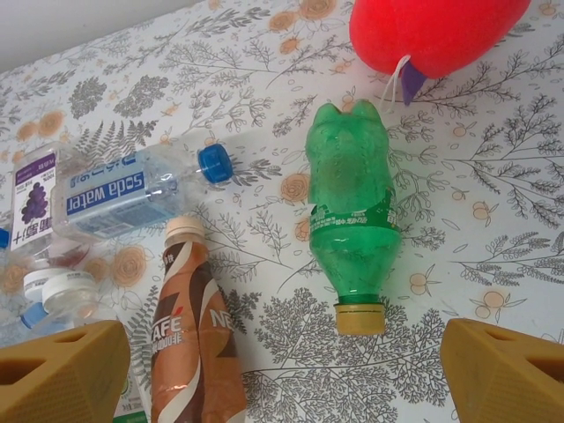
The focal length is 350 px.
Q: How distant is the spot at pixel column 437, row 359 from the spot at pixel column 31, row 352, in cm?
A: about 22.7 cm
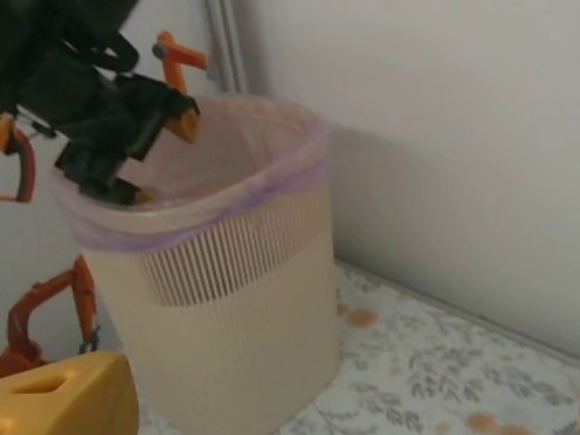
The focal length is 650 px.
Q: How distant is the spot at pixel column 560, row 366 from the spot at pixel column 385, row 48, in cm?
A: about 42.8 cm
